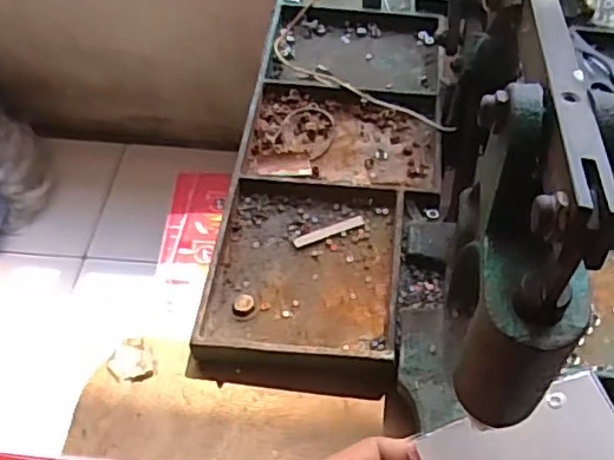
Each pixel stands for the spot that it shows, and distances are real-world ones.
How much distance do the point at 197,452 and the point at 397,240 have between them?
195 mm

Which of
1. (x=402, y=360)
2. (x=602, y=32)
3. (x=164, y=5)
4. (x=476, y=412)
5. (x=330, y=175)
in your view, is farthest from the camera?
(x=164, y=5)

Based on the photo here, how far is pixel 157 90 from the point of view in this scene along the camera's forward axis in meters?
1.586

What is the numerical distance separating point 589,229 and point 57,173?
1.504 metres

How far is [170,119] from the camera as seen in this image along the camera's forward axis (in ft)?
5.436

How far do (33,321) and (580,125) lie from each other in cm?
132.6

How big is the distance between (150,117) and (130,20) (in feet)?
0.893

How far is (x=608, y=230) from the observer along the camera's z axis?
18.3 cm

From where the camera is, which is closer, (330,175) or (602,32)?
(330,175)

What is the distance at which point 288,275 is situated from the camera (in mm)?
476

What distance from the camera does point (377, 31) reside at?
649 mm

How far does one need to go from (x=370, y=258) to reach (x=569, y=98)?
0.868ft

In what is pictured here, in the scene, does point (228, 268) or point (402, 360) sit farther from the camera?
point (228, 268)

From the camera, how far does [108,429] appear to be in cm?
42.4

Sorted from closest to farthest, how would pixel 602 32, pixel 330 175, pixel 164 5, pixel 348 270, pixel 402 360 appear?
pixel 402 360, pixel 348 270, pixel 330 175, pixel 602 32, pixel 164 5

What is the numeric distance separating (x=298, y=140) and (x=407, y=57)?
5.91 inches

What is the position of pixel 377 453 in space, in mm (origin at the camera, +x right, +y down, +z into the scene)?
(38, 118, 344)

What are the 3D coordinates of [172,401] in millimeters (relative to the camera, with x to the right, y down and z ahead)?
(-84, 111, 435)

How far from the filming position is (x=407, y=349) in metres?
0.414

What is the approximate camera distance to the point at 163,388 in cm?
44.1

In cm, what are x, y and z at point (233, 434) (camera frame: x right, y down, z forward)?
(-4.5, 12.9, 42.1)

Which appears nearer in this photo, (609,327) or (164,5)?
(609,327)

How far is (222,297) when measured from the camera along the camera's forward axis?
468mm
